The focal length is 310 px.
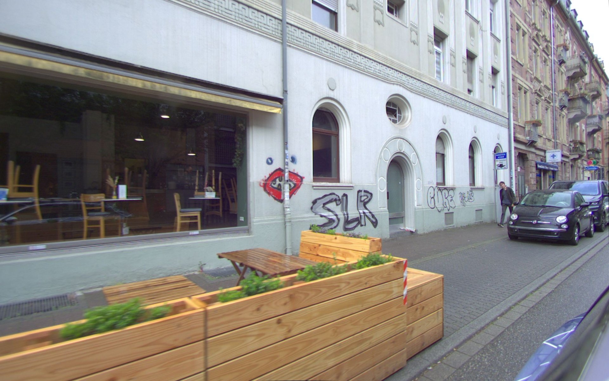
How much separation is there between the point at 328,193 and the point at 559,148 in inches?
836

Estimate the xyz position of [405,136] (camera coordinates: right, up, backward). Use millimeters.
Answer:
(3423, 1586, -10228)

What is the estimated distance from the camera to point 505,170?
53.4ft

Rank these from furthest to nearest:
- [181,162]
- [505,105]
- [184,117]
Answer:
1. [505,105]
2. [181,162]
3. [184,117]

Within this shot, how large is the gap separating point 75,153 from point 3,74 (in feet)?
20.3

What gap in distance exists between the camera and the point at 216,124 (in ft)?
36.3

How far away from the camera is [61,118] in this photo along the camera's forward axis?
9.58m

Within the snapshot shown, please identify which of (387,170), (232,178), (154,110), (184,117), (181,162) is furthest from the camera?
(181,162)

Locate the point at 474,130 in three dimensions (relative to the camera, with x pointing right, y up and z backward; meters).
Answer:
(7.59, 2.37, -13.75)

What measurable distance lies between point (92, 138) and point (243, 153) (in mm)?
4788

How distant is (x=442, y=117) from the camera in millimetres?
11885

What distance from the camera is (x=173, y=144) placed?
1184 cm

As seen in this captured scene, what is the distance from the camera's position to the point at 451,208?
1203 centimetres

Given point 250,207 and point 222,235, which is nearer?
point 222,235

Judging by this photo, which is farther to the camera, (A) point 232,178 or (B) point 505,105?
(B) point 505,105

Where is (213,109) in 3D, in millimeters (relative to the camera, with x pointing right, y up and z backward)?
(-1782, 1523, -6443)

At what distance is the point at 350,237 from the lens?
27.0ft

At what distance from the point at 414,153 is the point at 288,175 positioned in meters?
5.60

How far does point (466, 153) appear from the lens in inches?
520

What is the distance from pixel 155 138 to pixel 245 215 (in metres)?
6.71

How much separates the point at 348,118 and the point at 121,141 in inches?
305

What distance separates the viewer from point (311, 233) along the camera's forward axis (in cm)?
736

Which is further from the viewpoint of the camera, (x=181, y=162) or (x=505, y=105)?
(x=505, y=105)
